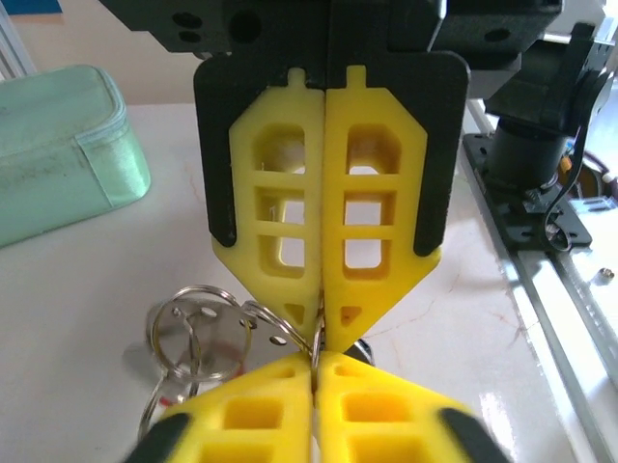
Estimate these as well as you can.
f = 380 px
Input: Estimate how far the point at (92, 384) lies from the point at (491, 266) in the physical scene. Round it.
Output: approximately 12 inches
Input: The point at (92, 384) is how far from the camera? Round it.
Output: approximately 10 inches
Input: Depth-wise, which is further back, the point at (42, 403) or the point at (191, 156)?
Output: the point at (191, 156)
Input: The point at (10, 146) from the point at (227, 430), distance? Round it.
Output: approximately 16 inches
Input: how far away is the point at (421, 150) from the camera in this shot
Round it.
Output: approximately 3 inches
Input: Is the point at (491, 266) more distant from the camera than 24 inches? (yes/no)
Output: no
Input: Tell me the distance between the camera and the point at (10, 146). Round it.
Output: approximately 13 inches
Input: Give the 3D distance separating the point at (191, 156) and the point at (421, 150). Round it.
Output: approximately 18 inches
